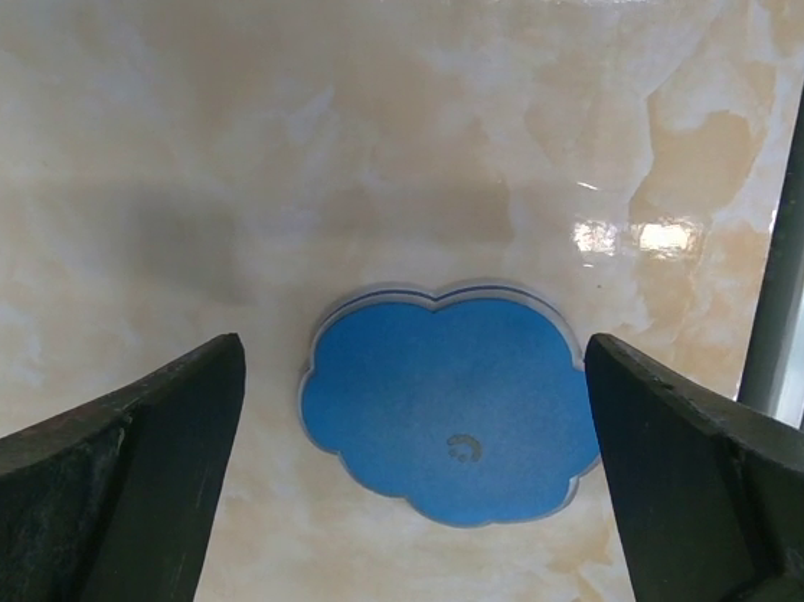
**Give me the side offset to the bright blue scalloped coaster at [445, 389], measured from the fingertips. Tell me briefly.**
From here, 8 millimeters right.

